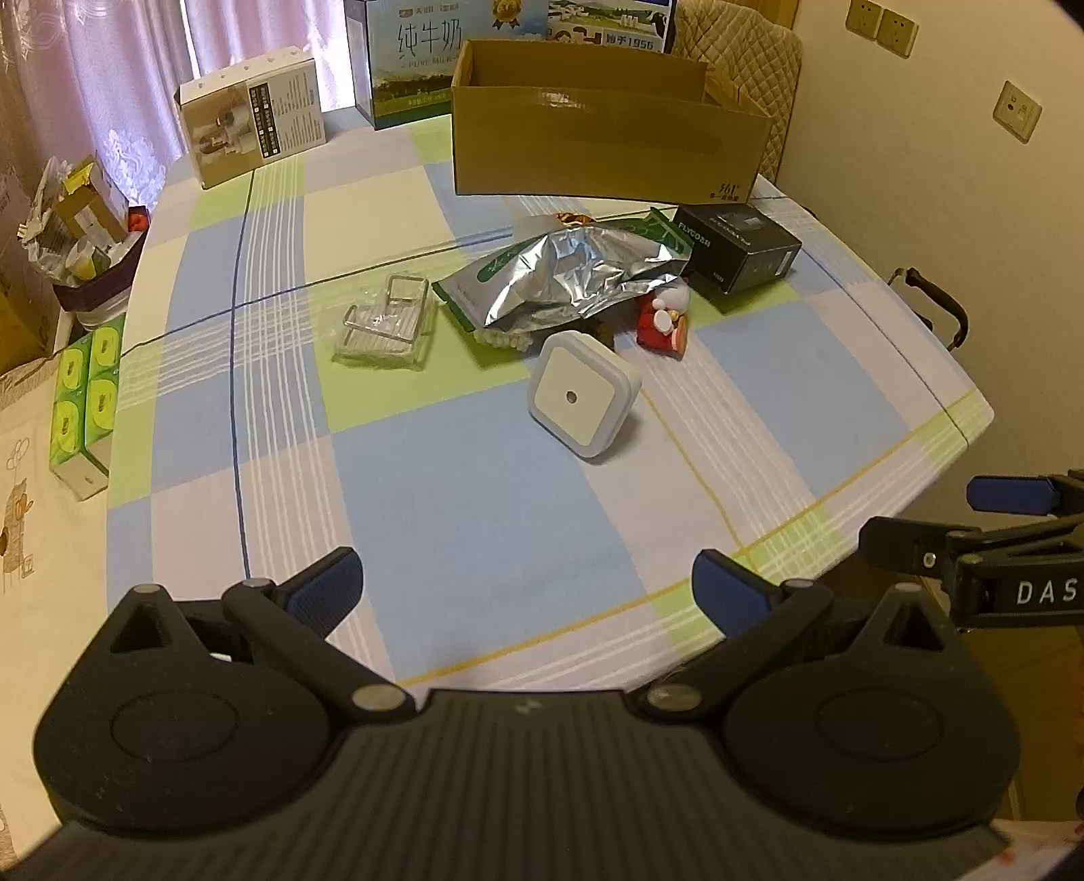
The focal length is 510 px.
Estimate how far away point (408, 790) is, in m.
0.044
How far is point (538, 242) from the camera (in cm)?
35.9
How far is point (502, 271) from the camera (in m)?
0.360
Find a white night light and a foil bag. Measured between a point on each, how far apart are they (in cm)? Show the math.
White night light: pixel (584, 393), depth: about 31.3 cm
Foil bag: pixel (569, 281), depth: about 36.6 cm
Offset in the image plane: about 8.8 cm
Depth offset = 36.6 - 31.3 = 5.3 cm
Straight-line distance = sqrt(offset in the image plane^2 + depth offset^2) = sqrt(8.8^2 + 5.3^2) = 10.3 cm
